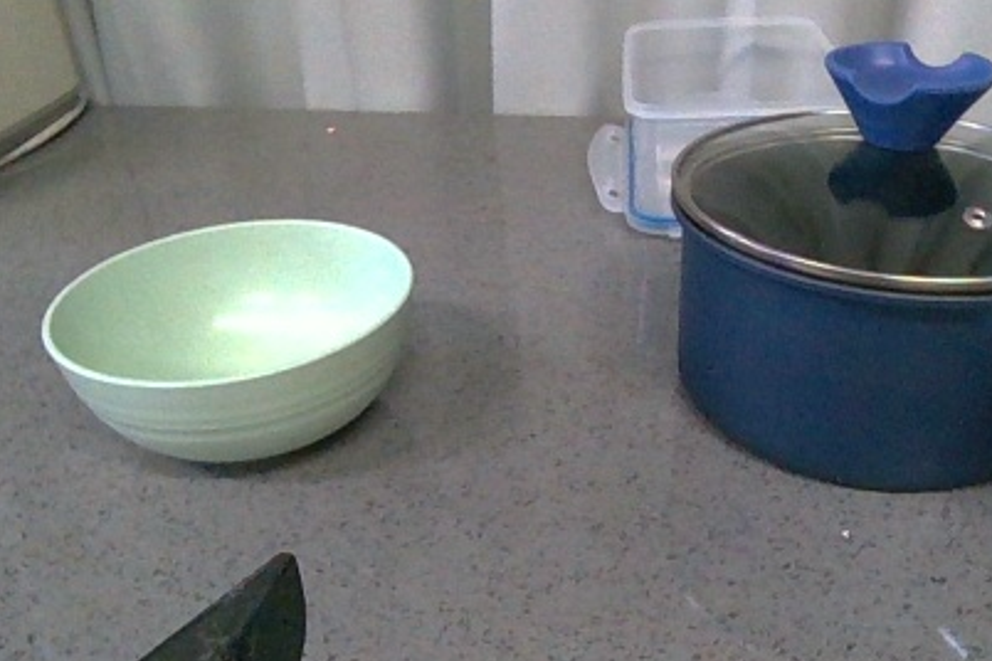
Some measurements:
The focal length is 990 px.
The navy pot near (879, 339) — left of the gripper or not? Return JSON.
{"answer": false}
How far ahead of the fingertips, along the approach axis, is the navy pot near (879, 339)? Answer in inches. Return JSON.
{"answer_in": 8}
